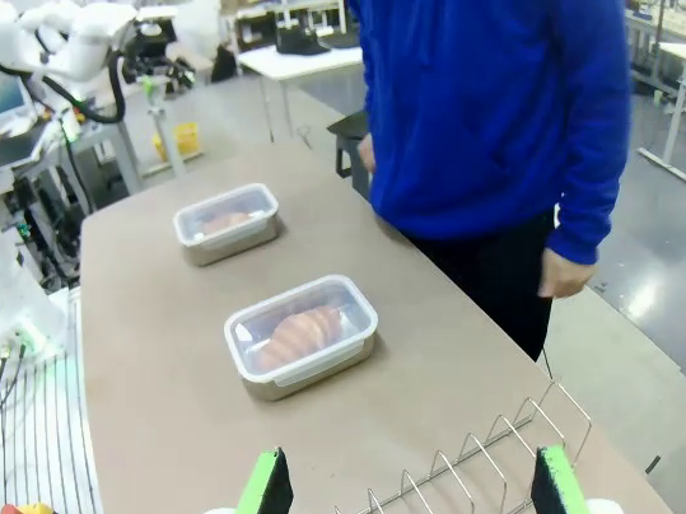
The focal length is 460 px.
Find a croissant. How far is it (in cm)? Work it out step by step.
Location: (308, 331)
Opposite edges: (260, 352), (339, 318)
Size in pixels = √((339 − 260)² + (352 − 318)²) = 86 px
True size ≈ 12.7 cm
Depth = focal length × true size ÷ size in pixels = 460 × 12.7 ÷ 86 = 67.9 cm
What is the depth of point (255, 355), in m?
0.62
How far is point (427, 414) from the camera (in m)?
0.56
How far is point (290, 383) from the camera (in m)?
0.57
